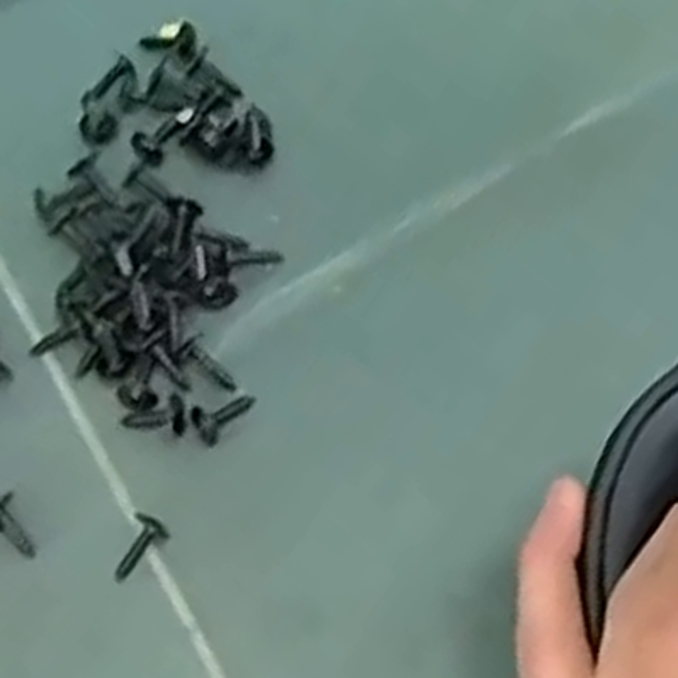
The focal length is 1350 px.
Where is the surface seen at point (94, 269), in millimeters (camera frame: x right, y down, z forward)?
(-80, -23, 439)

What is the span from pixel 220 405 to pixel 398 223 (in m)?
0.092

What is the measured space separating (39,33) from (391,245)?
0.148m

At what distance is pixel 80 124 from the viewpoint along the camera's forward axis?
1.513 ft

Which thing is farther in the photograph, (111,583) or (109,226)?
(109,226)

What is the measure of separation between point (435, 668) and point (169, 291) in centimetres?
14.6

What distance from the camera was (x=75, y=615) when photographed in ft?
1.312

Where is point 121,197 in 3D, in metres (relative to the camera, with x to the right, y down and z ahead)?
(-0.073, -0.047, 0.453)

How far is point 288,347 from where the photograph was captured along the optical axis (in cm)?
43.4

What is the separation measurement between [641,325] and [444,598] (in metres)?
0.115

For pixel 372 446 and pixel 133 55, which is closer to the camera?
pixel 372 446

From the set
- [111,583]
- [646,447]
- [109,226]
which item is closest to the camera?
[646,447]

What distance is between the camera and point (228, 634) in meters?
0.399

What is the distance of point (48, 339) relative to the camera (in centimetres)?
43.6

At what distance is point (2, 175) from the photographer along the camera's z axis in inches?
18.15

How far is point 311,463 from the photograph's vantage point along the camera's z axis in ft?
1.387

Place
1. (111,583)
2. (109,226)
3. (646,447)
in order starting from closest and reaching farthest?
1. (646,447)
2. (111,583)
3. (109,226)

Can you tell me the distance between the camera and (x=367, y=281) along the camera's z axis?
0.446m

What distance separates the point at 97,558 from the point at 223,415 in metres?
0.058

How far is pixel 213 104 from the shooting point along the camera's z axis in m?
0.466

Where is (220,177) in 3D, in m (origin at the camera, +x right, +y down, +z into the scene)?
(-0.040, -0.055, 0.458)

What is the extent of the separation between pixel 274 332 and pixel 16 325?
85 millimetres
